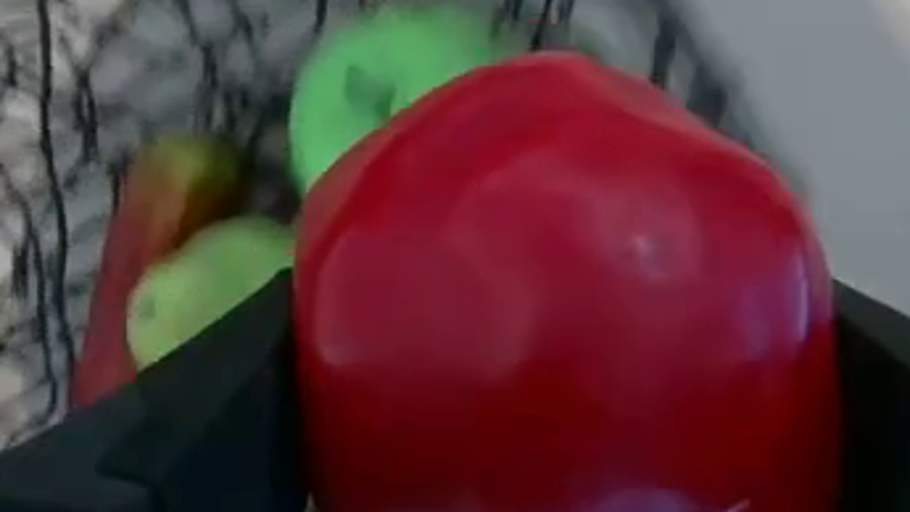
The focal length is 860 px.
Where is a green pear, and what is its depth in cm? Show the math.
Position in the image: (396, 54)
Edge pixels: (290, 130), (473, 9)
Size in the image = √((473 - 290)² + (130 - 9)²) = 219 px
Actual size ≈ 7.0 cm
Depth = focal length × actual size / size in the image = 860 × 7.0 / 219 = 27.5 cm
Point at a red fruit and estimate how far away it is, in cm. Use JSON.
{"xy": [565, 288], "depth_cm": 7.8}
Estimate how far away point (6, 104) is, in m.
0.387
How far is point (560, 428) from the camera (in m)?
0.078
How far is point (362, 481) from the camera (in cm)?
8.3
